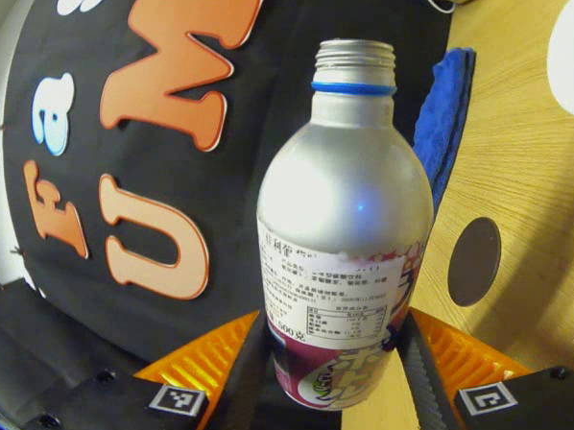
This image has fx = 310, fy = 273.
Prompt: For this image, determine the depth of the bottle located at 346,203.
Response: Roughly 8.2 centimetres from the viewpoint.

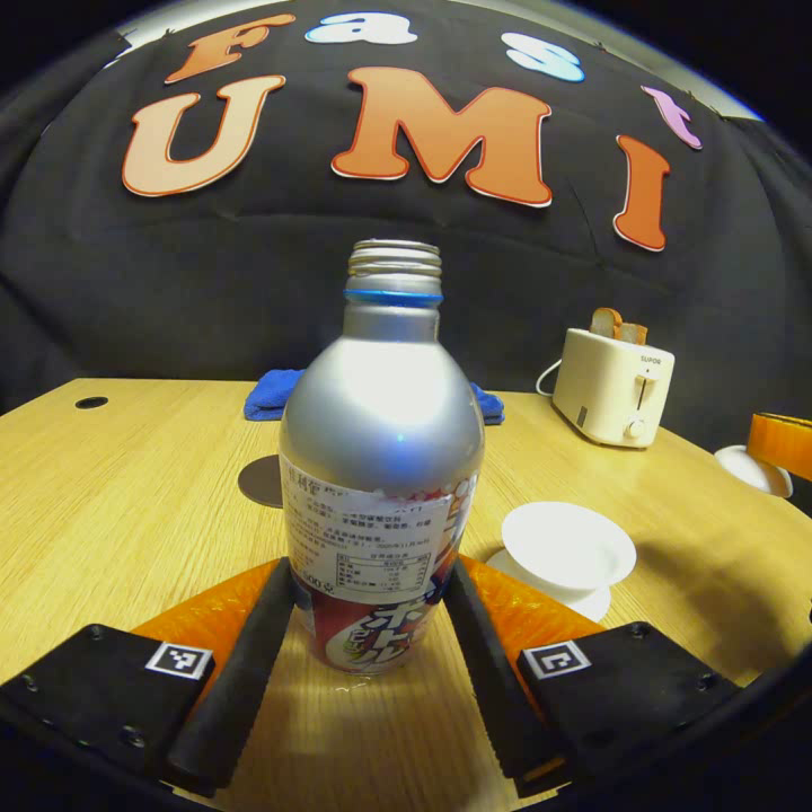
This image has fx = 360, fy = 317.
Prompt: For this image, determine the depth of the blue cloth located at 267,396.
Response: Roughly 41.2 centimetres from the viewpoint.

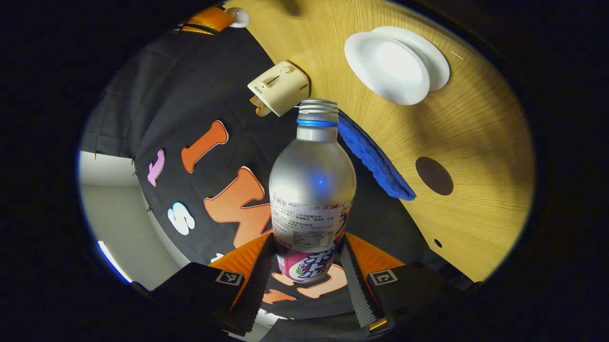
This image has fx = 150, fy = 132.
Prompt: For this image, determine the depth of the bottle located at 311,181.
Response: Roughly 8.2 centimetres from the viewpoint.

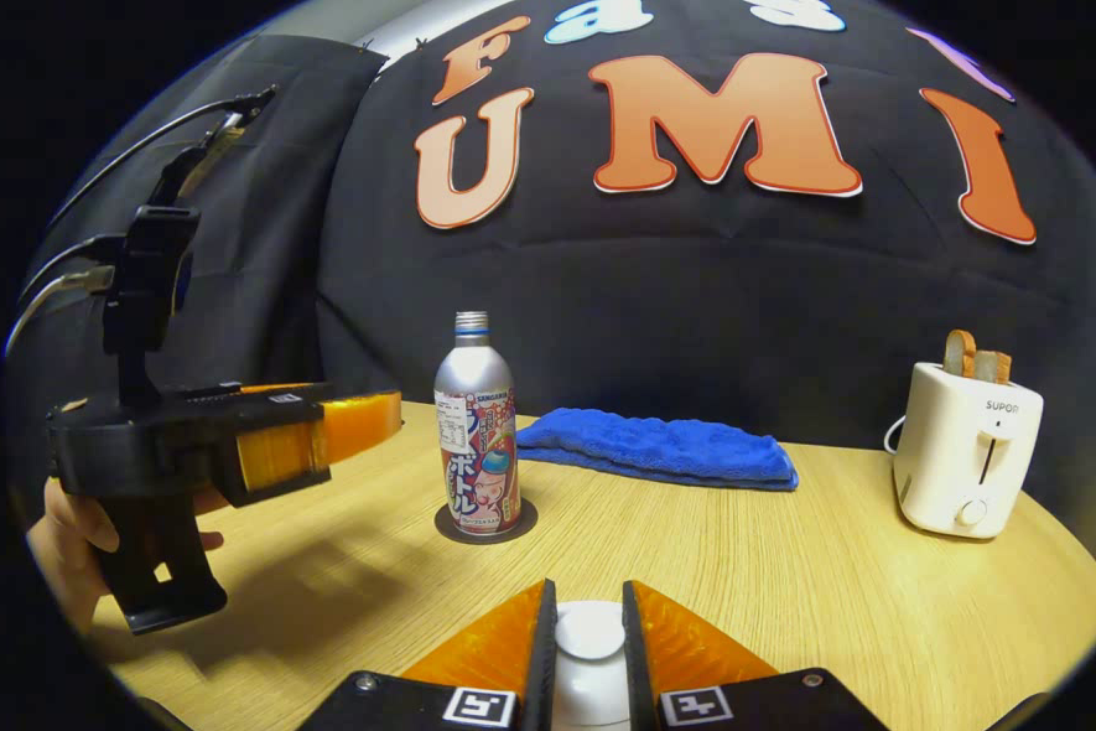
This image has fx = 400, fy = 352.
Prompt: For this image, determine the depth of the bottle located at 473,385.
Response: Roughly 27.5 centimetres from the viewpoint.

